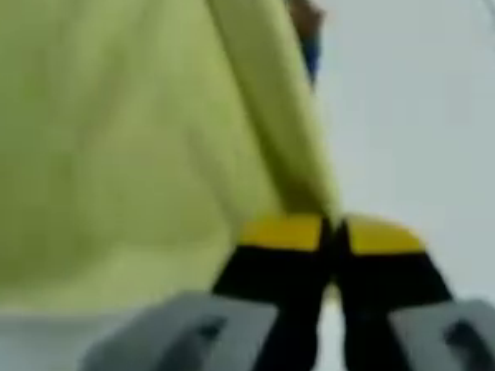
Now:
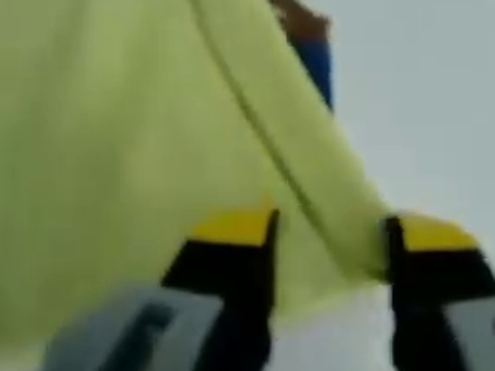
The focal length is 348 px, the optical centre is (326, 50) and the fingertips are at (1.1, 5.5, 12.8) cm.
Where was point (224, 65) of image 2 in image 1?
[225, 36]
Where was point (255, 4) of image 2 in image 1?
out of view
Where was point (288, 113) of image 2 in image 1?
[280, 101]
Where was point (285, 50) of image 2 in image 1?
[288, 34]
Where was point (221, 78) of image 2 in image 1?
[221, 50]
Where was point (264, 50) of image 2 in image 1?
[268, 29]
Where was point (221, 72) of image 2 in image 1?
[221, 43]
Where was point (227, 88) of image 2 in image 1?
[226, 63]
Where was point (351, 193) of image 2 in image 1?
[322, 189]
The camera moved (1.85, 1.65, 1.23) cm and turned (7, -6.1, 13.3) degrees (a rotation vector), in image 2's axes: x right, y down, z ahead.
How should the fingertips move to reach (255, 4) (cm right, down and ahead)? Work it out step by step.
Same point in image 1: out of view, so can't triangulate
Depth ~ 16.6 cm
Right of the camera = (x - centre x) * depth / focal length = (255 - 326) * 16.6 / 348 = -3.4 cm
Down from the camera = (y - centre y) * depth / focal length = (4 - 50) * 16.6 / 348 = -2.2 cm
Offset = (right, down, depth) - fingertips = (-3.4, -2.2, 16.6) - (1.1, 5.5, 12.8) = (-4.5, -7.7, 3.8) cm
Between the fingers? no
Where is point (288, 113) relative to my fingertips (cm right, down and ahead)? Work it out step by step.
Same point in image 1: (280, 101)
Lens distortion: small
Without the rotation = (280, 101) rotated by (-7, 6.1, -13.3) degrees = (334, 150)
Shift in x = 334 - 288 = 46 px
Pixels from centre = 334 - 326 = 8 px
Depth = (focal length * move right - pixels from centre * move ahead) / shift = (348 * 1.85 - 8 * 1.23) / 46 = (643.8 - 9.84) / 46 = 633.96 / 46 = 13.8 cm
Right of the camera = (x - centre x) * depth / focal length = (288 - 326) * 13.8 / 348 = -1.5 cm
Down from the camera = (y - centre y) * depth / focal length = (113 - 50) * 13.8 / 348 = 2.5 cm
Offset = (right, down, depth) - fingertips = (-1.5, 2.5, 13.8) - (1.1, 5.5, 12.8) = (-2.6, -3.0, 1.0) cm
Between the fingers? no
